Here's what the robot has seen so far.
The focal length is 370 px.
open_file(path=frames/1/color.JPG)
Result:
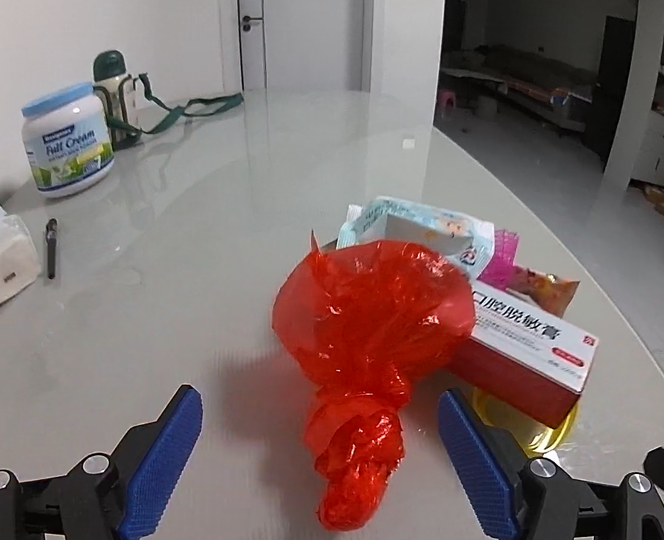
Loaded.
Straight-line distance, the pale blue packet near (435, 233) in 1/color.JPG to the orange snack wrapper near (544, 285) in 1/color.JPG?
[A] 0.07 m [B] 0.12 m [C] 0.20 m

B

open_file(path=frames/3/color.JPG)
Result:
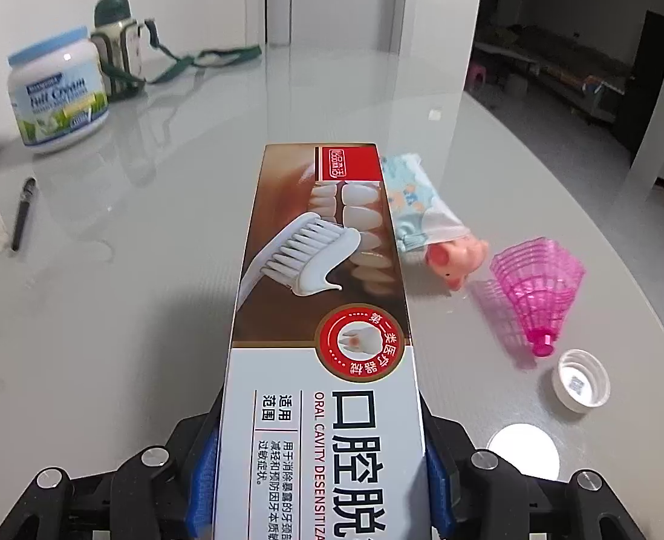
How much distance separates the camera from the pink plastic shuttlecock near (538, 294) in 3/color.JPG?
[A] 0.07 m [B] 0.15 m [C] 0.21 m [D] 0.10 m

C

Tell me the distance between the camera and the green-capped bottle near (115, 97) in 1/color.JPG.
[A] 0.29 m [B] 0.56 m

B

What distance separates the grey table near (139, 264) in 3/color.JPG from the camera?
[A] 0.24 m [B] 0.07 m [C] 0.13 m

A

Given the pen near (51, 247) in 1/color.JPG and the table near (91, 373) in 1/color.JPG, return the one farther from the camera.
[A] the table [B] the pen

B

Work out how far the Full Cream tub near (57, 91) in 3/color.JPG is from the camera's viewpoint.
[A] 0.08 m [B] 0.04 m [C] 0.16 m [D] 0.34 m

D

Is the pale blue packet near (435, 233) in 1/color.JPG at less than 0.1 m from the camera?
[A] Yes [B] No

B

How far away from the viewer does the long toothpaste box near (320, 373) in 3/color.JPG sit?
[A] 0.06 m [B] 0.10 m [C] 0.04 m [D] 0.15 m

B

